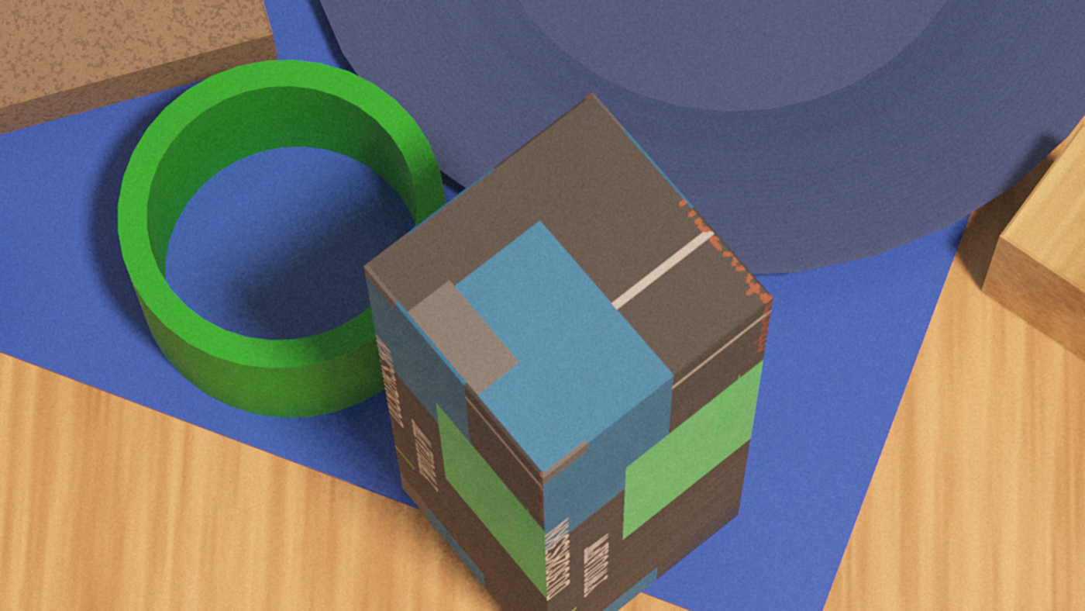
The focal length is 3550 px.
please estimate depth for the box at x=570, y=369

82.6 centimetres.

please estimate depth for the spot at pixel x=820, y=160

104.0 centimetres.

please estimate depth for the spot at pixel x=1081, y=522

101.7 centimetres.

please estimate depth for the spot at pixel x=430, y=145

103.8 centimetres.

